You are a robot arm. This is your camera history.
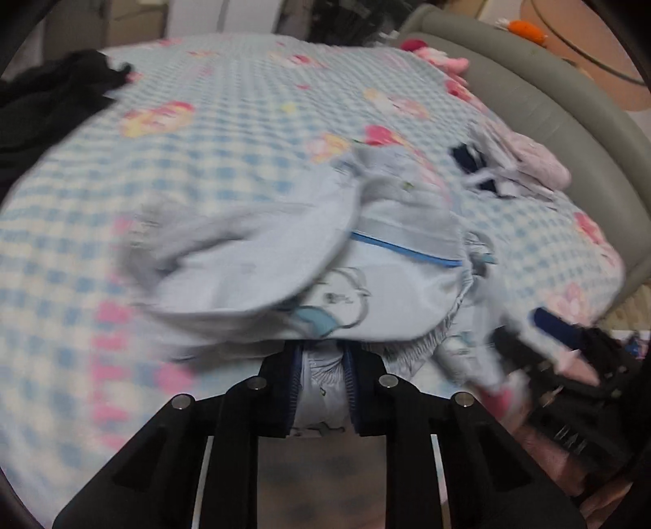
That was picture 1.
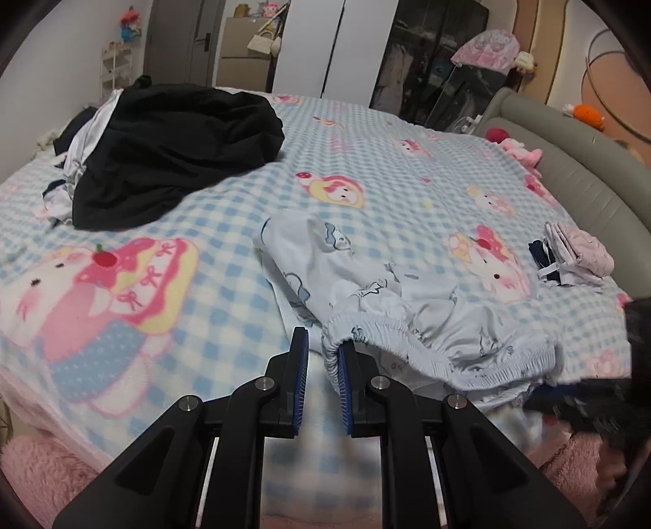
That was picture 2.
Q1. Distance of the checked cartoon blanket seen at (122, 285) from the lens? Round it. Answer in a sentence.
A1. In camera coordinates, the checked cartoon blanket seen at (122, 285) has a depth of 17 cm.

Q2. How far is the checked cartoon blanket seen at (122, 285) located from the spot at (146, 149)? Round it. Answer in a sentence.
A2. The straight-line distance between the checked cartoon blanket seen at (122, 285) and the spot at (146, 149) is 22 cm.

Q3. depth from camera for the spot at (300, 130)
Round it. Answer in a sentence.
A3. The distance from the camera to the spot at (300, 130) is 66 cm.

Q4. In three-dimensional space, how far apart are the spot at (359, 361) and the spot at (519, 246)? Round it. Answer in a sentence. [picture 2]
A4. As the crow flies, the spot at (359, 361) to the spot at (519, 246) is 56 cm.

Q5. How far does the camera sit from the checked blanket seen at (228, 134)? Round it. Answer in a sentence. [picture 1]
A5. The camera is separated from the checked blanket seen at (228, 134) by 23 cm.

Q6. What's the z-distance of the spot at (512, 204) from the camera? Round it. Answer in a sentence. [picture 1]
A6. The z-distance from the camera to the spot at (512, 204) is 29 cm.

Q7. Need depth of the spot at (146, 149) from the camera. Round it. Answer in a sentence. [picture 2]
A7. Seen from the camera, the spot at (146, 149) lies at a depth of 27 cm.

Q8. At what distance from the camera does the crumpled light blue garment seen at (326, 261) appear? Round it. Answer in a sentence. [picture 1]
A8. The crumpled light blue garment seen at (326, 261) is at a depth of 10 cm.

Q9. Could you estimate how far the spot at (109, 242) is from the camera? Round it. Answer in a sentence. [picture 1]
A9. The distance from the camera to the spot at (109, 242) is 13 cm.

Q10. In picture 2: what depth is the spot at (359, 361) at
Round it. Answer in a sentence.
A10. In camera coordinates, the spot at (359, 361) has a depth of 9 cm.

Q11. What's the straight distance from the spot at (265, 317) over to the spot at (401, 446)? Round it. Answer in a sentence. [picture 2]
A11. The spot at (265, 317) and the spot at (401, 446) sit about 16 cm from each other.

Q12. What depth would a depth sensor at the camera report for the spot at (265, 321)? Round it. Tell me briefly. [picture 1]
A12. The spot at (265, 321) sits 9 cm from the camera.

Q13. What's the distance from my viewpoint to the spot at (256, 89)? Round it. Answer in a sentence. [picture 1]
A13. The estimated depth of the spot at (256, 89) from the camera is 34 cm.

